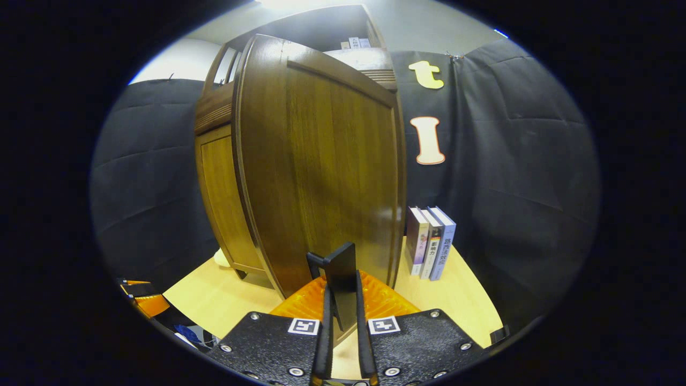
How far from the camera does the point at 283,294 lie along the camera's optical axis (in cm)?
10.8

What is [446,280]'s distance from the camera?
0.965ft

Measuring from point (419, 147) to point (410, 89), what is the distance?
30.1 cm

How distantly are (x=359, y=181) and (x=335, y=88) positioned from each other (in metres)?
0.097

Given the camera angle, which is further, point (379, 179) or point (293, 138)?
point (379, 179)

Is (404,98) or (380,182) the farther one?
(404,98)

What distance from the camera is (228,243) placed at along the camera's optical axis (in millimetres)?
314

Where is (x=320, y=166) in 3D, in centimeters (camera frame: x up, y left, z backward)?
(2.5, 1.7, -12.1)

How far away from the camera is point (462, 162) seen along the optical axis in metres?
0.595

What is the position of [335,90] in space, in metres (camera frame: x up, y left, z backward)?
(0.100, 0.007, -0.117)

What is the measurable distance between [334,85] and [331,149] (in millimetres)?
65

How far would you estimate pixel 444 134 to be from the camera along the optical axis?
584mm

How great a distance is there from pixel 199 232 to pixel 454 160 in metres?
1.267

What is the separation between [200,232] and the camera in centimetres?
62.9

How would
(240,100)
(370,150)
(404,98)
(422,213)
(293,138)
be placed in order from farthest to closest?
1. (404,98)
2. (422,213)
3. (370,150)
4. (293,138)
5. (240,100)

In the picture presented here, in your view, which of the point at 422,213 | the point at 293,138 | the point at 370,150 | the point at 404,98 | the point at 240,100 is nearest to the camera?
the point at 240,100

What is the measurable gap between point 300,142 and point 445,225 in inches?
11.24

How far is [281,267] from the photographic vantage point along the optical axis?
0.340 feet

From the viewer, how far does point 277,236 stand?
101mm

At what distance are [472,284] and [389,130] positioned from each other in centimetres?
38.8

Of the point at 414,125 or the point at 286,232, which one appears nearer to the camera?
the point at 286,232

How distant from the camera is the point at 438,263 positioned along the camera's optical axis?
289 millimetres

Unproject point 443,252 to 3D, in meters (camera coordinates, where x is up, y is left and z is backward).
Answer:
(-0.122, -0.194, -0.280)
